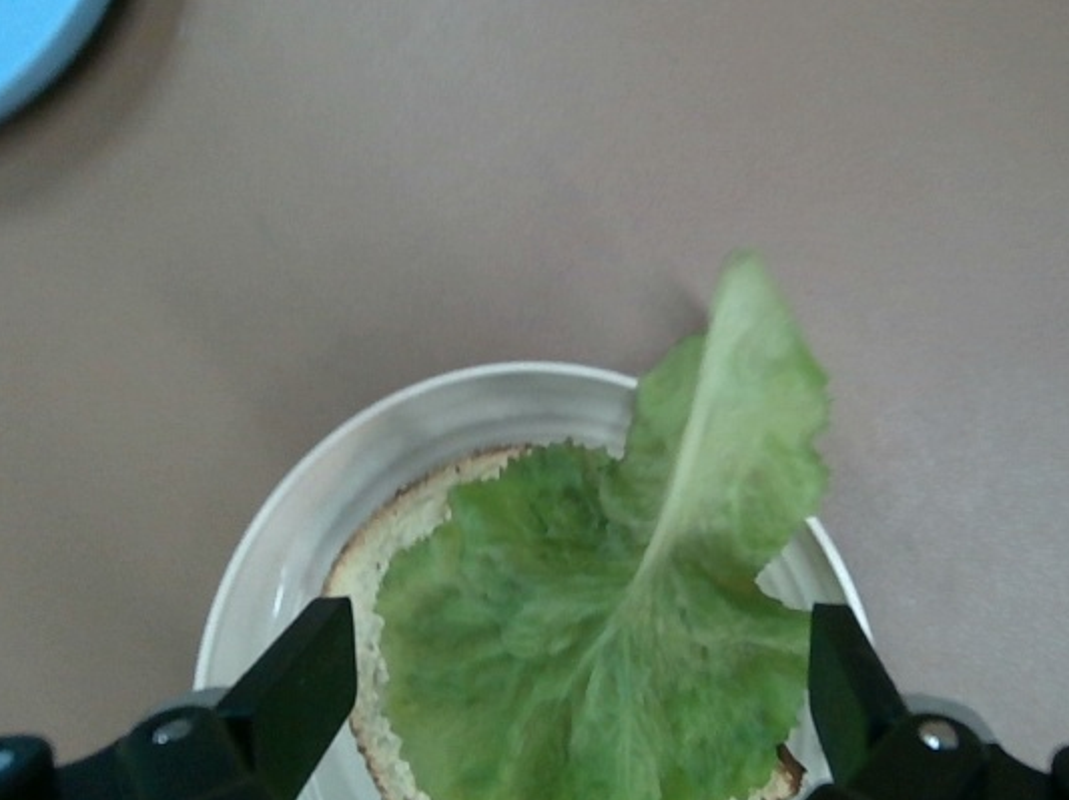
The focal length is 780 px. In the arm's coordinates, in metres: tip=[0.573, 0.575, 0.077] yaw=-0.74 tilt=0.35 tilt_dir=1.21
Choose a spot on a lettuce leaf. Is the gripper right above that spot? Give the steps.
Lettuce leaf: at (588, 652)
Where the gripper would land: (611, 606)
Error right in the image ≈ -0.006 m
Error up in the image ≈ -0.011 m
Image right, in the arm's axes = (cos(yaw), sin(yaw)) = (cos(-0.74), sin(-0.74)) = (0.738, -0.674)
Image up, in the arm's axes = (-sin(yaw), cos(yaw)) = (0.674, 0.738)
Move = error right × image right + error up × image up = -0.006 × (0.738, -0.674) + (-0.011) × (0.674, 0.738) = (-0.012, -0.004) m
Target = tip + move = (0.573, 0.575) + (-0.012, -0.004) = (0.561, 0.571) m
Length of the move = √((-0.012)² + (-0.004)²) = 0.013 m
Lined up (within 0.02 m)? 0.013 < 0.02, so yes
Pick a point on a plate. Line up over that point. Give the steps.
Plate: at (428, 426)
Where the gripper would land: (611, 606)
Error right in the image ≈ -0.062 m
Error up in the image ≈ 0.049 m
Image right, in the arm's axes = (cos(yaw), sin(yaw)) = (cos(-0.74), sin(-0.74)) = (0.738, -0.674)
Image up, in the arm's axes = (-sin(yaw), cos(yaw)) = (0.674, 0.738)
Move = error right × image right + error up × image up = -0.062 × (0.738, -0.674) + 0.049 × (0.674, 0.738) = (-0.013, 0.078) m
Target = tip + move = (0.573, 0.575) + (-0.013, 0.078) = (0.560, 0.653) m
Length of the move = √((-0.013)² + 0.078²) = 0.079 m
Lined up already (within 0.02 m)? 0.079 ≥ 0.02, so no
